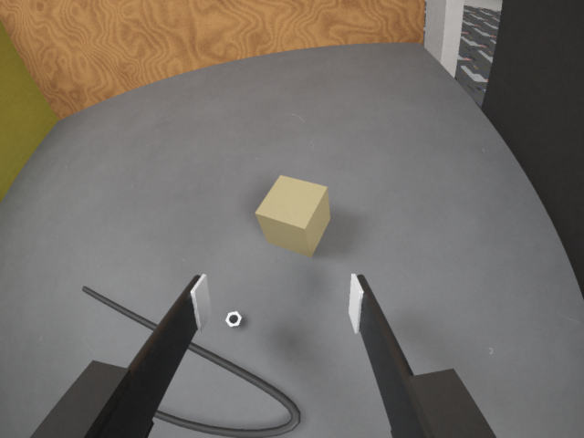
- camera range to the nut at (231, 317): 18.5 centimetres
- camera range to the block at (295, 214): 18.5 centimetres
- camera range to the spot at (229, 316): 18.3 centimetres
- camera range to the spot at (427, 146): 25.6 centimetres
- camera range to the spot at (256, 237): 22.4 centimetres
- camera range to the spot at (0, 314): 21.4 centimetres
